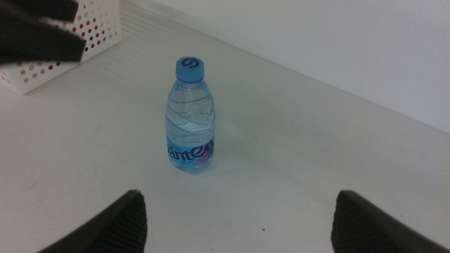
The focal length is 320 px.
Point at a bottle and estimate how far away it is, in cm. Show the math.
Location: (190, 109)
Endpoints: (166, 115), (214, 115)
Size in pixels = 214 - 166 = 48 px
Physical size ≈ 6.1 cm
Depth = focal length × physical size / size in pixels = 320 × 6.1 / 48 = 40.7 cm
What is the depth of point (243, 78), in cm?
62.5
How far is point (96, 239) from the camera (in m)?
0.081
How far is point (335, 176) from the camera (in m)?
0.464
